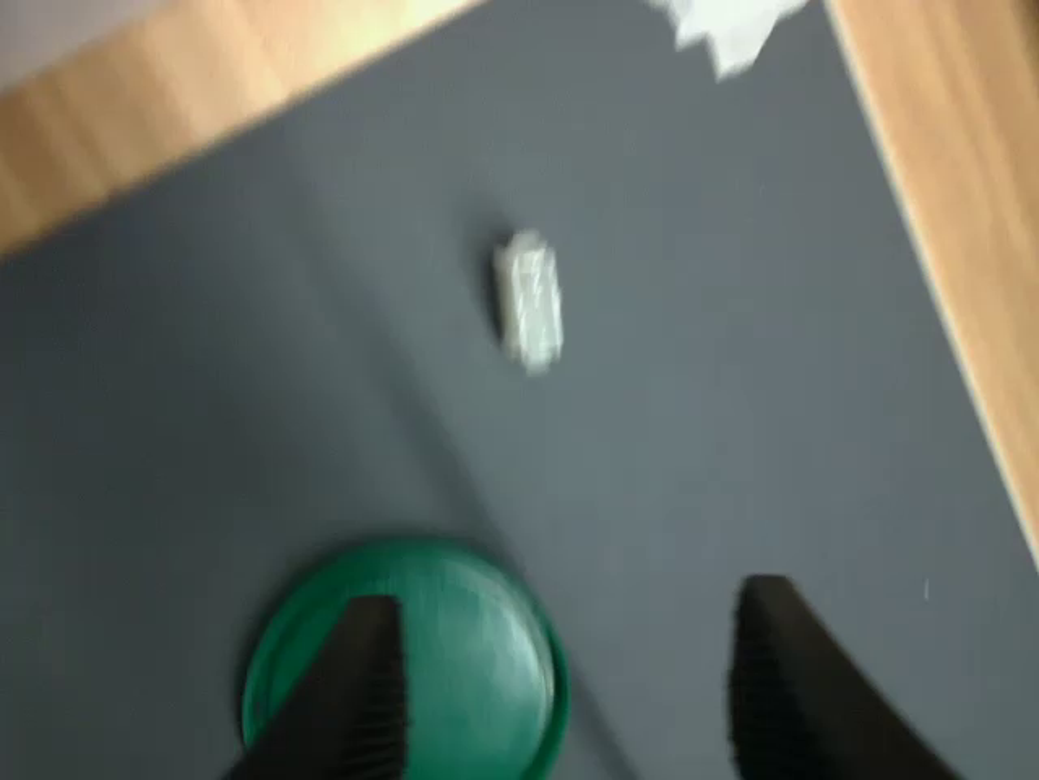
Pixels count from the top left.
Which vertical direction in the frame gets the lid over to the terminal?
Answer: up
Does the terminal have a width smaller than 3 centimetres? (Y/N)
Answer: Y
